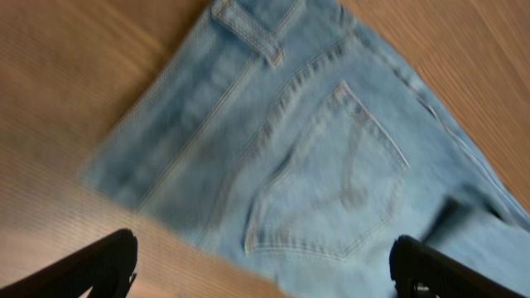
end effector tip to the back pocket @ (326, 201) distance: 168 mm
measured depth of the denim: 226 mm
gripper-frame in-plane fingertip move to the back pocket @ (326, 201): 57 mm right and 82 mm down
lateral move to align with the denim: 20 mm right
